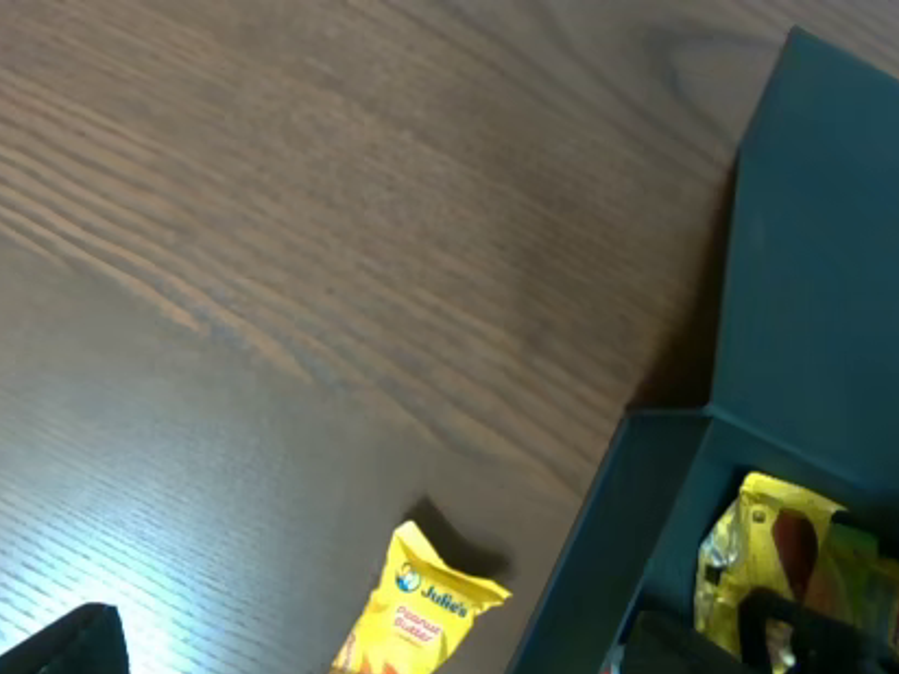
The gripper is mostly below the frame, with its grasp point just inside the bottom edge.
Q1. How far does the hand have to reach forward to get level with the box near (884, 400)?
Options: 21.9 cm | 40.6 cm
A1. 21.9 cm

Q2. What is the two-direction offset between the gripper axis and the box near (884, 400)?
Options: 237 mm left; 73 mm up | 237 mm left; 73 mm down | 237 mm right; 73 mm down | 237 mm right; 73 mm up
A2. 237 mm right; 73 mm down

